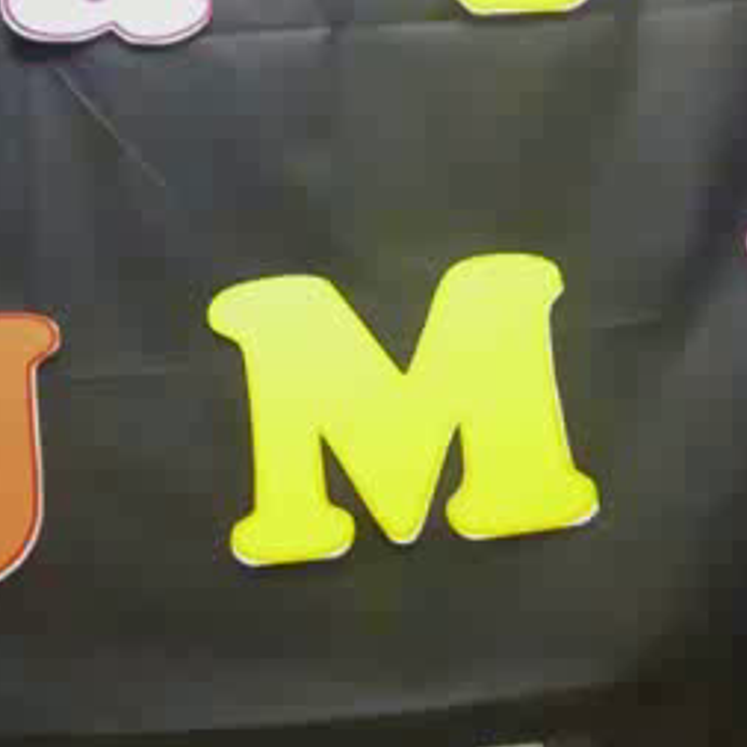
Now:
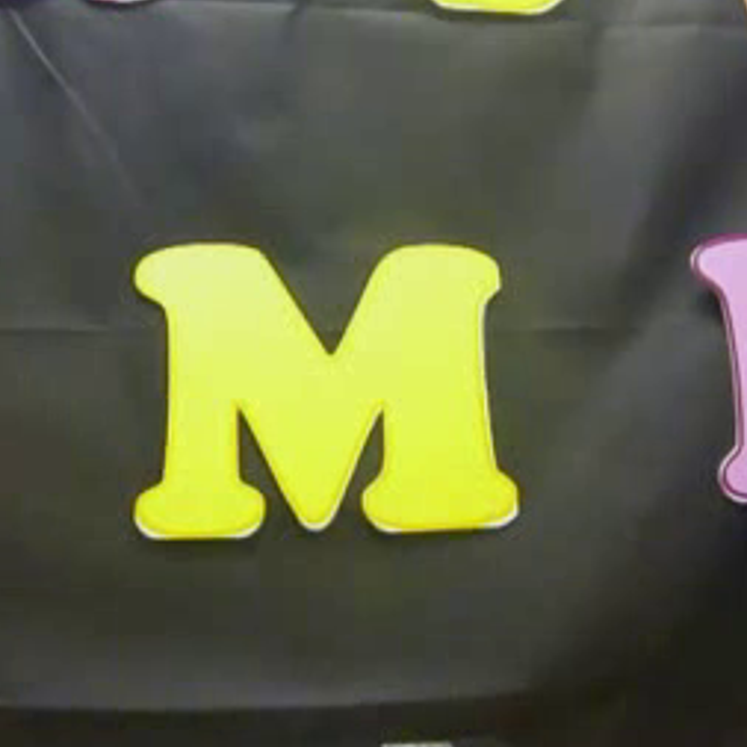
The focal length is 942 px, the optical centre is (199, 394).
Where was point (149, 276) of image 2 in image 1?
[221, 314]
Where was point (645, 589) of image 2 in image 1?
[729, 573]
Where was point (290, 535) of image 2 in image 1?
[381, 551]
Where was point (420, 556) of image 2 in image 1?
[508, 560]
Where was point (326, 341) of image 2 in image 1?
[398, 360]
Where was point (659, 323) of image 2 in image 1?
[720, 309]
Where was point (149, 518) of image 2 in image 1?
[245, 546]
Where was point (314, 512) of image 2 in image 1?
[401, 527]
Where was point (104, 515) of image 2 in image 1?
[203, 547]
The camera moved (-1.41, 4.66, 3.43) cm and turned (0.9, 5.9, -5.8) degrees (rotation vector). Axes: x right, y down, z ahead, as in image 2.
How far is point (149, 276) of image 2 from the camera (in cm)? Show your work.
In image 1: (221, 314)
Lens distortion: too large to triangulate
Estimated depth ≈ 84.3 cm
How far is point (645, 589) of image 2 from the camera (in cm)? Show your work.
In image 1: (729, 573)
Lens distortion: too large to triangulate
Estimated depth ≈ 76.7 cm
